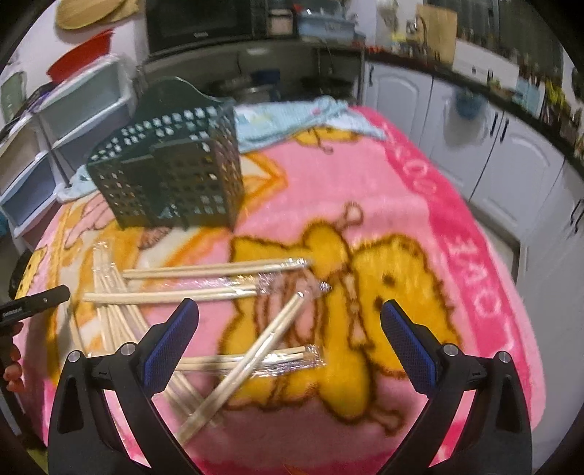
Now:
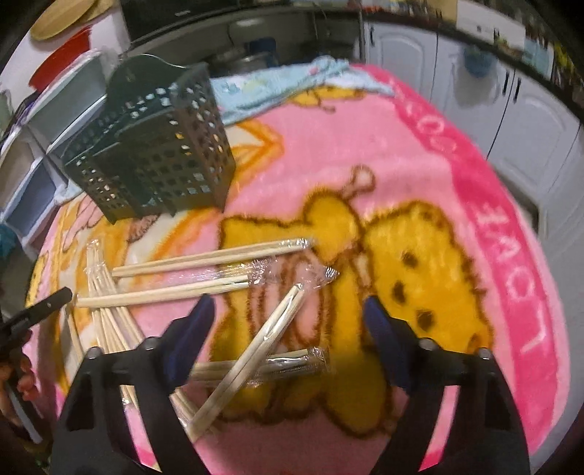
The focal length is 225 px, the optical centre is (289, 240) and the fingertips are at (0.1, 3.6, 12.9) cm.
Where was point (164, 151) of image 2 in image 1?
[191, 171]
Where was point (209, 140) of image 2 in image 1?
[229, 167]
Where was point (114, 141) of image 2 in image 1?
[144, 153]
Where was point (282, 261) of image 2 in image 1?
[284, 276]
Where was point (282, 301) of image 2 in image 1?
[284, 308]
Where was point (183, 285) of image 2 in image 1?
[196, 290]
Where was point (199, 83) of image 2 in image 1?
[226, 116]
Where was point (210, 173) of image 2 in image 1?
[227, 197]
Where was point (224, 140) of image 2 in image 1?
[238, 169]
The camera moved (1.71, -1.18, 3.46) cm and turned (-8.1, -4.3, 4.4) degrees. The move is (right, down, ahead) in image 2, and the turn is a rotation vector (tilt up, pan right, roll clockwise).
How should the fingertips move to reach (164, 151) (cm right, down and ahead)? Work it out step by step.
Same point in image 1: (191, 171)
Lens distortion: too large to triangulate
Depth by eye: about 14.4 cm
Right of the camera: about -9.7 cm
Down from the camera: about -6.9 cm
Offset = (right, down, depth) - fingertips = (-9.7, -6.9, 14.4) - (0.1, 3.6, 12.9) = (-9.8, -10.5, 1.5) cm
Would the fingertips close on that exact spot? no
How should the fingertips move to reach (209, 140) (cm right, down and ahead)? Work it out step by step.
Same point in image 1: (229, 167)
Lens distortion: too large to triangulate
Depth by eye: about 16.7 cm
Right of the camera: about -6.7 cm
Down from the camera: about -8.4 cm
Offset = (right, down, depth) - fingertips = (-6.7, -8.4, 16.7) - (0.1, 3.6, 12.9) = (-6.8, -12.0, 3.8) cm
Would the fingertips close on that exact spot? no
